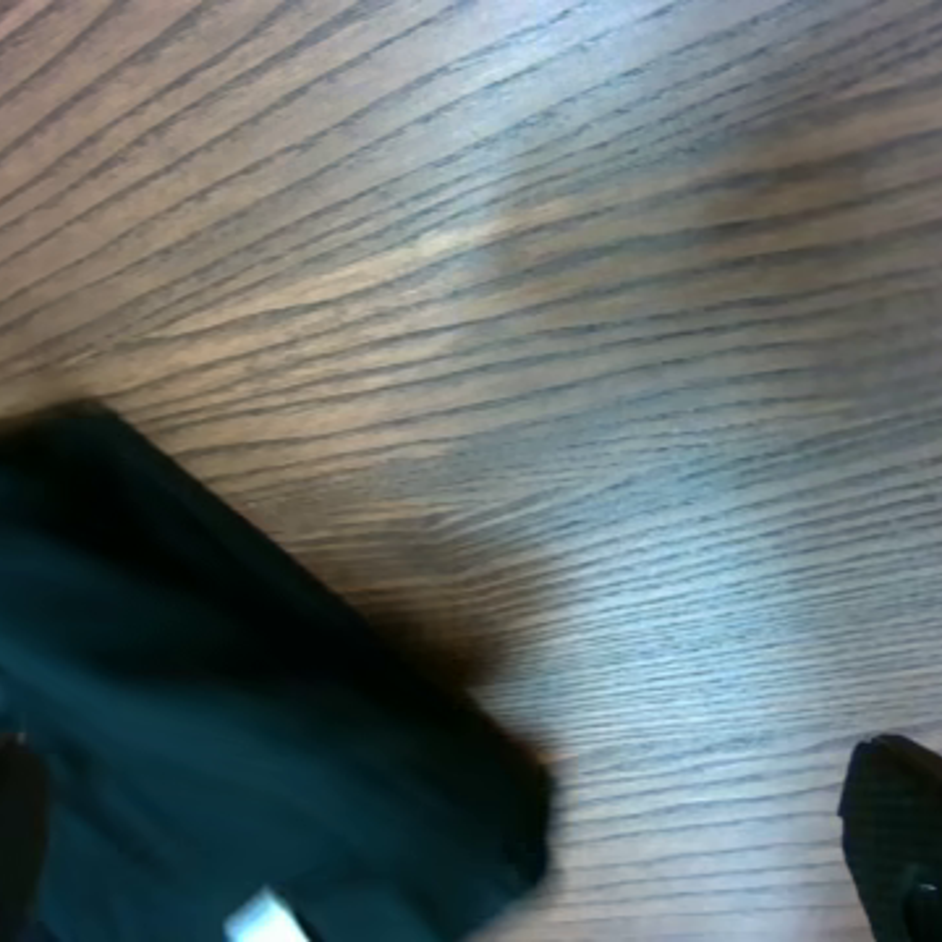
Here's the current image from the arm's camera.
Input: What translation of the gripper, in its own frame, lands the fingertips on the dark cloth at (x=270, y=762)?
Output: left 5.2 cm, down 11.1 cm, forward 11.9 cm
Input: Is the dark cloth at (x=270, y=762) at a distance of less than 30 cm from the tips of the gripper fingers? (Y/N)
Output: Y
